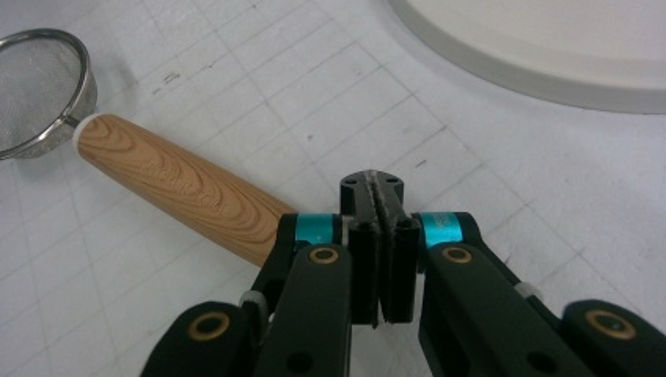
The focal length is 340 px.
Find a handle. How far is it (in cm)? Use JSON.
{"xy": [173, 189], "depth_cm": 12.0}
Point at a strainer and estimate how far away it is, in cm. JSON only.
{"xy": [35, 87], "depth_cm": 18.6}
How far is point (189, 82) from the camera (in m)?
0.163
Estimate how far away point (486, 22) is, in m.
0.128
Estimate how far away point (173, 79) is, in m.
0.166
